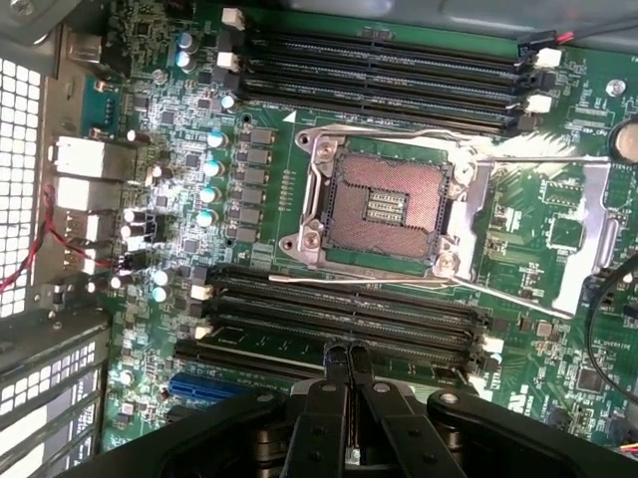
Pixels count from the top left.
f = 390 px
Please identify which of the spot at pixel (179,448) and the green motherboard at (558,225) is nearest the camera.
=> spot at pixel (179,448)
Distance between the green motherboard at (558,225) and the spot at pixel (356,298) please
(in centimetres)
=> 10.9
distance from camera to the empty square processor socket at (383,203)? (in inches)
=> 7.9
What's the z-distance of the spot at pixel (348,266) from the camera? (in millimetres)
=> 207
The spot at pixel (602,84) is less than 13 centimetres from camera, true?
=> No
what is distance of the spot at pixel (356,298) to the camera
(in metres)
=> 0.207
